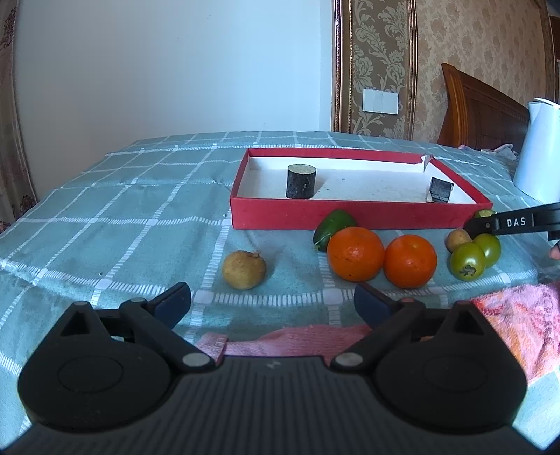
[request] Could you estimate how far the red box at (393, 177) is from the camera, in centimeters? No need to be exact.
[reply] 38cm from the camera.
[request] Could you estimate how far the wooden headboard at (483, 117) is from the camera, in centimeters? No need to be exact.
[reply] 97cm from the camera.
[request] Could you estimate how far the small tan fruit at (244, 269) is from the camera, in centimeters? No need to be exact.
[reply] 18cm from the camera.
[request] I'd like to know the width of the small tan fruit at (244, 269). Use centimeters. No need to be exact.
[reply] I'd estimate 3cm.
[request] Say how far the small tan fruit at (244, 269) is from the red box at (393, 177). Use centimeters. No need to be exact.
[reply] About 31cm apart.
